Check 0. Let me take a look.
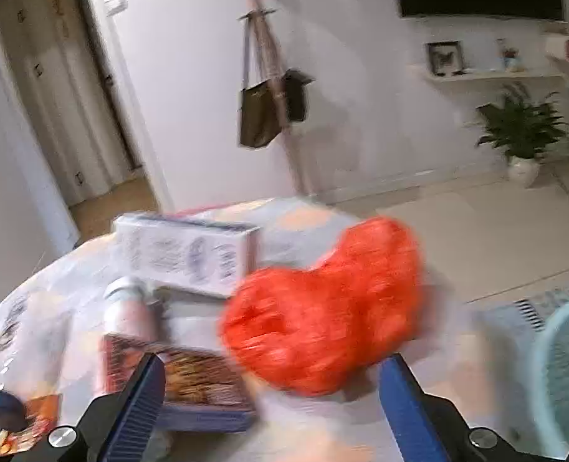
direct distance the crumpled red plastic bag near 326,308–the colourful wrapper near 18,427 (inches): 11
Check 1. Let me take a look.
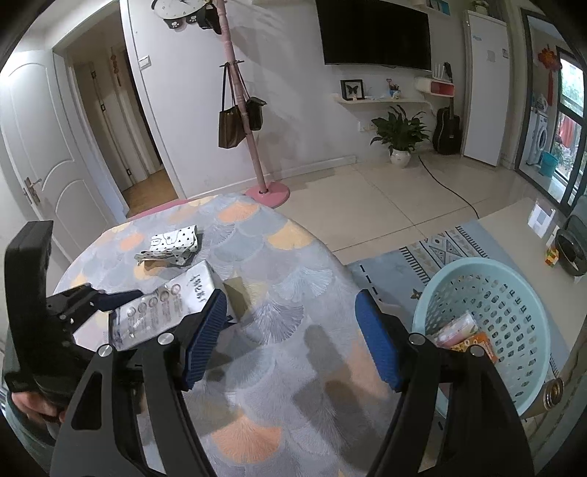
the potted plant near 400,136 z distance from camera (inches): 59
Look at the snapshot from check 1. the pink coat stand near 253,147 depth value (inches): 55
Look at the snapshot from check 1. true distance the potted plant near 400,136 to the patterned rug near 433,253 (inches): 51
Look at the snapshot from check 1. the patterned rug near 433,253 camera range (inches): 24
